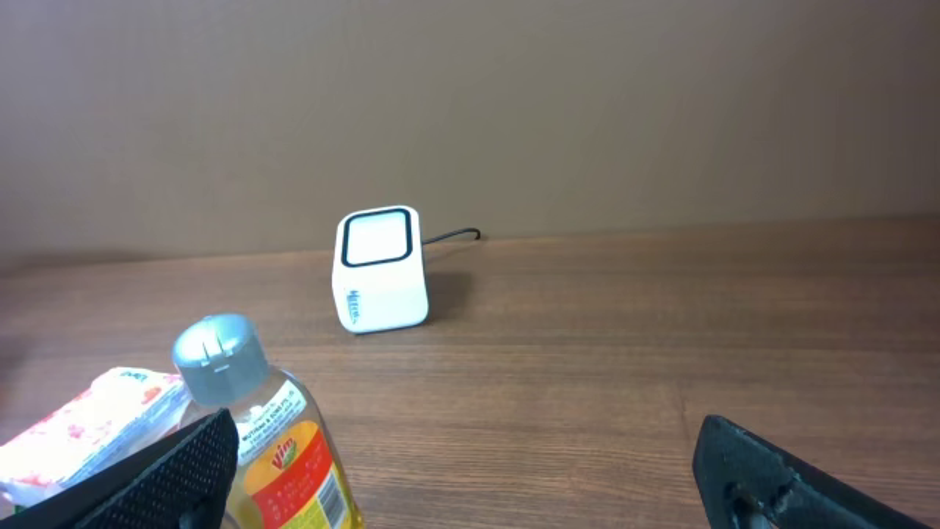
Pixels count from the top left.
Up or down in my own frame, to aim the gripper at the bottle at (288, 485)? Down.
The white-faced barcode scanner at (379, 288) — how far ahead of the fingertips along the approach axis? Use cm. 33.0 cm.
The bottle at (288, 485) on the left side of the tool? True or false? True.
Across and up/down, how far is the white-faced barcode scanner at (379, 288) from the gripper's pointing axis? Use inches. Left: 3.3 in, then down: 5.5 in.
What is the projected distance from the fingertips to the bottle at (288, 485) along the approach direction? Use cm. 7.0 cm.
